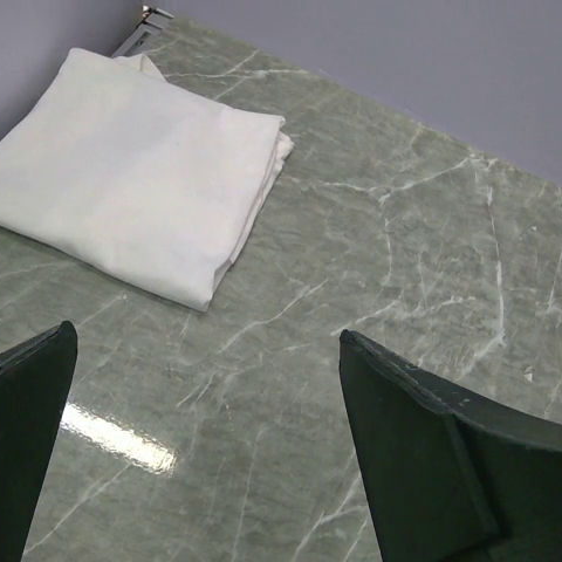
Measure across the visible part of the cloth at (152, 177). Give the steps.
True size ≈ 23.5 cm
Edges: (24, 120), (253, 222)
Size in the image = √((253 - 24)² + (222 - 120)²) = 251 px
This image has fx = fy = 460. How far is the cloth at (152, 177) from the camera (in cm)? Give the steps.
Distance = focal length × true size / size in the image = 460 × 23.5 / 251 = 43.1 cm
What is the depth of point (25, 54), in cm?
41.9
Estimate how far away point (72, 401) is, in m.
0.334
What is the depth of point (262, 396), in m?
0.365
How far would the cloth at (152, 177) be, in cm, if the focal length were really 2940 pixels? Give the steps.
Distance = focal length × true size / size in the image = 2940 × 23.5 / 251 = 275.3 cm
